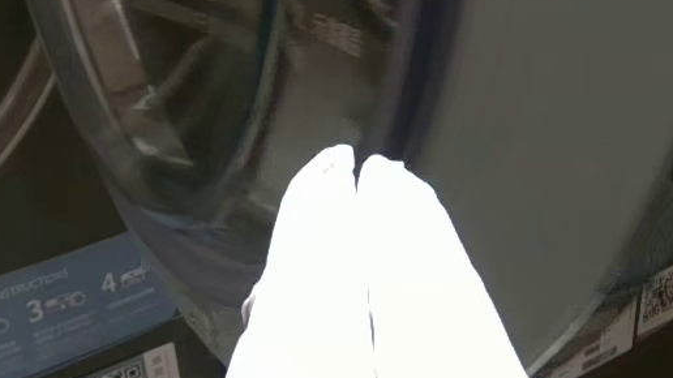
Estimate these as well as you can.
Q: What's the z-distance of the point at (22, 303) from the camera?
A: 634 mm
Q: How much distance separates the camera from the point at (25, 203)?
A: 613 mm
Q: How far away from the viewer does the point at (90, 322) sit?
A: 678 mm
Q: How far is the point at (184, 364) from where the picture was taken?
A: 755 mm
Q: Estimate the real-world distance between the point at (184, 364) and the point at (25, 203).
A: 224 mm
